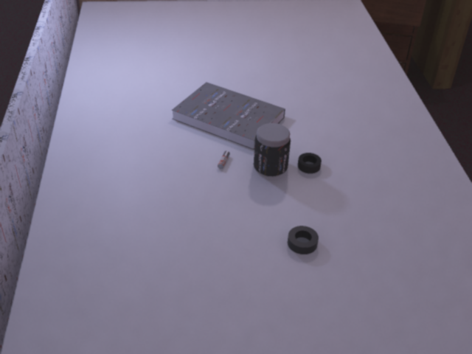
> Find which of the spot at (210, 101) and the spot at (379, 316) lies farther from the camera.
the spot at (210, 101)
> distance from camera to the spot at (209, 71)? Use centimetres.
166 cm
> Does the spot at (312, 230) fall at a range of less than 50 cm from the camera? Return a boolean.
false
